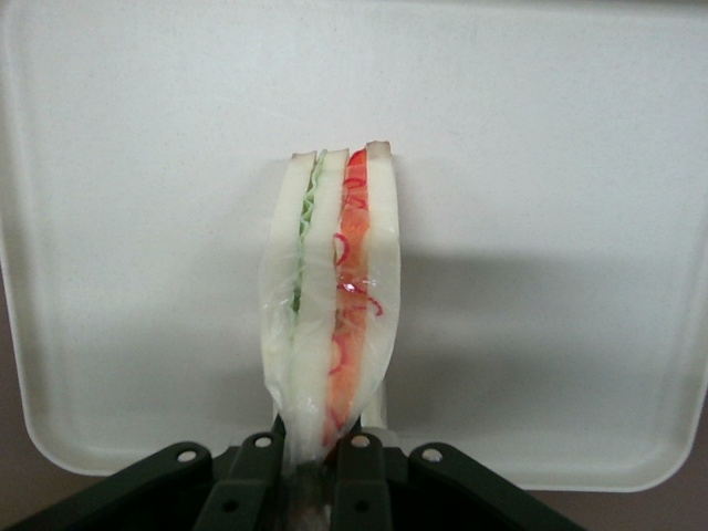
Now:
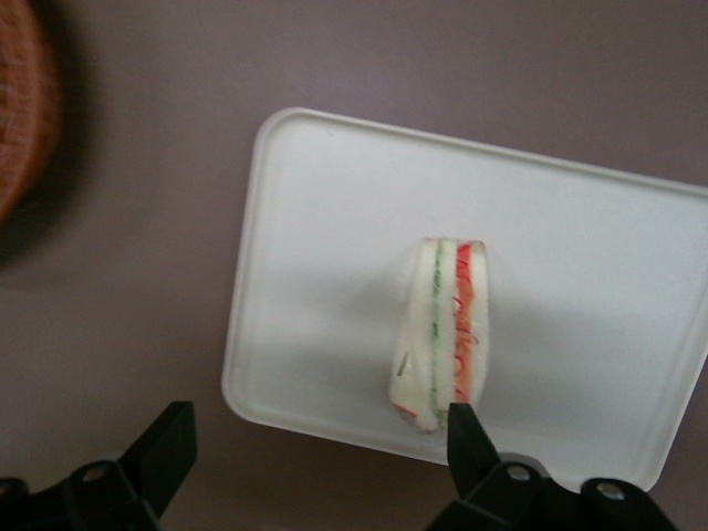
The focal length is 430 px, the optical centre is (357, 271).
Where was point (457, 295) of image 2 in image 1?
[340, 230]
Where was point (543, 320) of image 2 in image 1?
[491, 247]
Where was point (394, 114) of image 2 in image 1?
out of view
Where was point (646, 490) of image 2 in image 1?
[675, 469]
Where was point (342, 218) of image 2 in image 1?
[149, 137]
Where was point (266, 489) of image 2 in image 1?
out of view
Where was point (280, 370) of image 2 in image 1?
[114, 390]
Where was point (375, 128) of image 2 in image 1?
out of view
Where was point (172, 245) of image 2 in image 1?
out of view
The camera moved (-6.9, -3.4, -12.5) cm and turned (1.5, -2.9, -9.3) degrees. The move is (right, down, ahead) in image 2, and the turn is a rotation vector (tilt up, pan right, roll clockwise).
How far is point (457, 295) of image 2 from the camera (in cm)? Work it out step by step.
In image 1: (340, 230)
Lens distortion: small
With the camera's turn undone = (340, 230) rotated by (-1.5, 2.9, 9.3) degrees = (368, 241)
Shift in x = 368 - 457 = -89 px
Pixels from centre = 368 - 357 = 11 px
Depth = (focal length · move right - pixels from centre · move ahead) / shift = (430 · (-6.9) - 11 · (-12.5)) / (-89) = (-2967 - (-137.5)) / (-89) = -2829.5 / (-89) = 31.8 cm
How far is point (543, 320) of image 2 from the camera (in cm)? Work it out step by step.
In image 1: (491, 247)
Lens distortion: small
With the camera's turn undone = (491, 247) rotated by (-1.5, 2.9, 9.3) degrees = (516, 282)
Shift in y = 282 - 320 = -38 px
Pixels from centre = 282 - 271 = 11 px
Depth = (focal length · move down - pixels from centre · move ahead) / shift = (430 · (-3.4) - 11 · (-12.5)) / (-38) = (-1462 - (-137.5)) / (-38) = -1324.5 / (-38) = 34.9 cm
